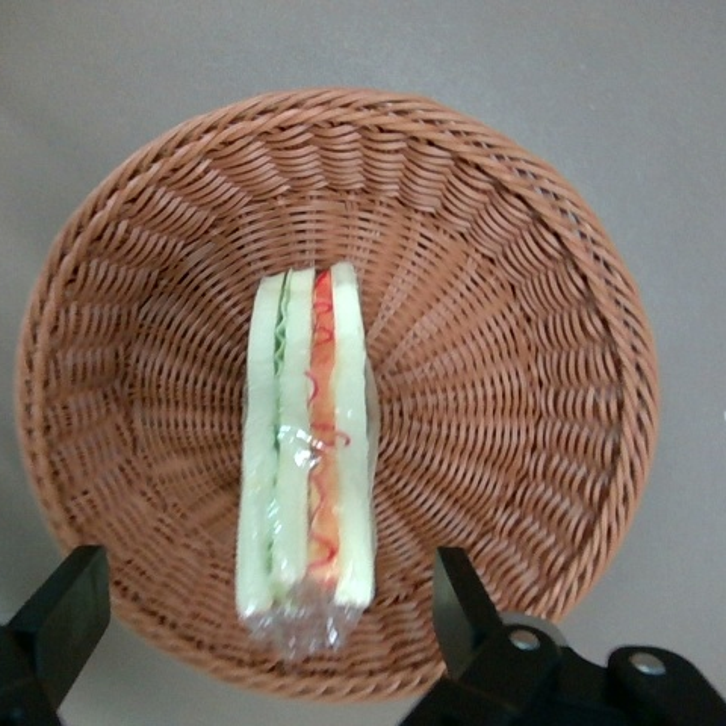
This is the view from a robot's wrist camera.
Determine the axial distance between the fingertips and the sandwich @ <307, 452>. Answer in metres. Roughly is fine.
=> Approx. 0.07 metres.
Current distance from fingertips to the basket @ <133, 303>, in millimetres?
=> Something like 184 millimetres.
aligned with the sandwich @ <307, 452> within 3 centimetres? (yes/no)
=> Yes
